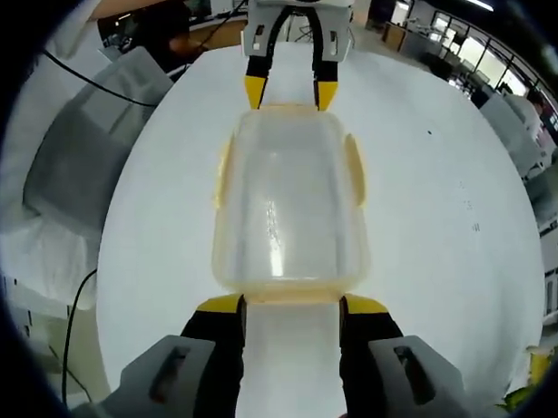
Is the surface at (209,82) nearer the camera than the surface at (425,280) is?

no

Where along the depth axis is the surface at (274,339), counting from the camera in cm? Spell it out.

sixteen centimetres

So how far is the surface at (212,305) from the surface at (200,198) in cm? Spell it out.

sixteen centimetres

